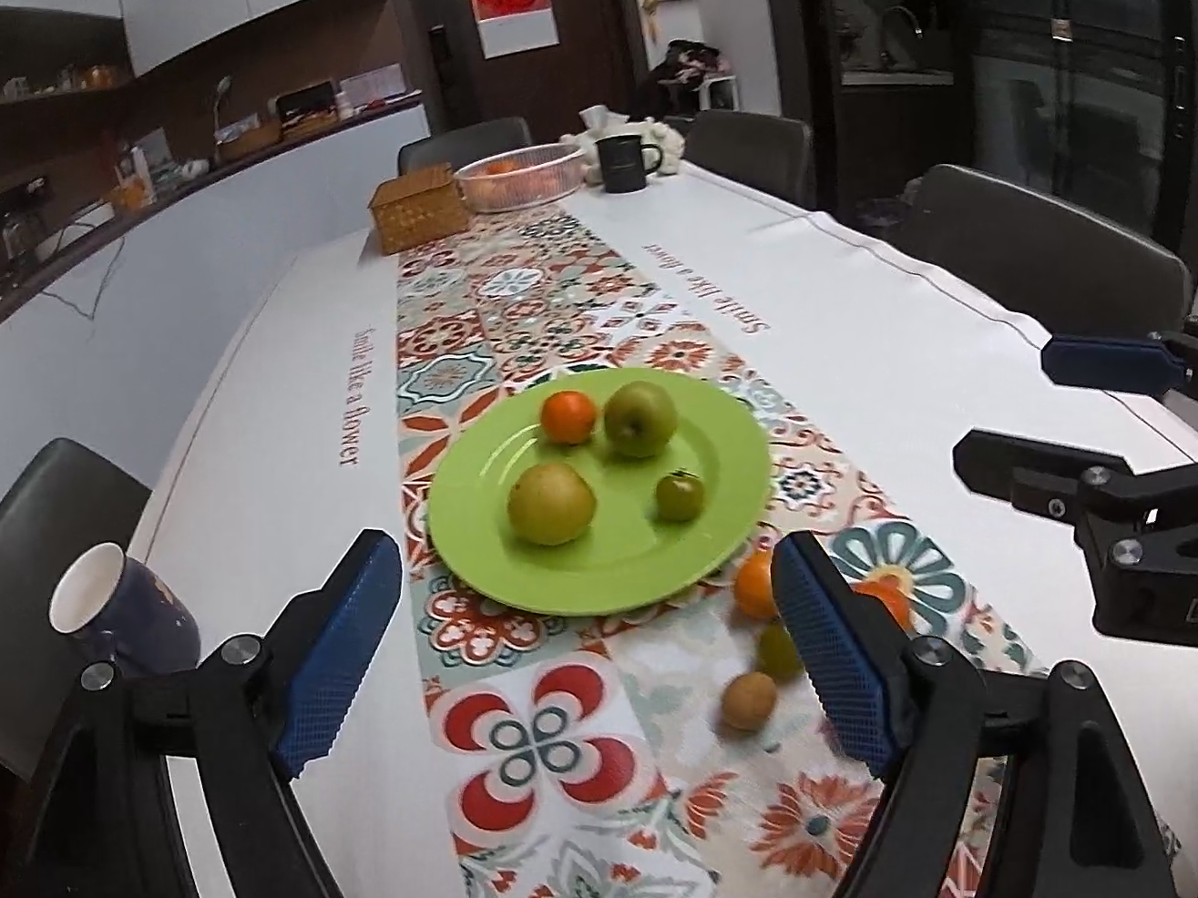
If a slot were cut just big enough for the green apple to pass through lying flat, could the green plate at (502, 573) also pass through it? no
If the green plate at (502, 573) rested centered on top of the green apple, would it hide the green apple from a camera looking straight down? yes
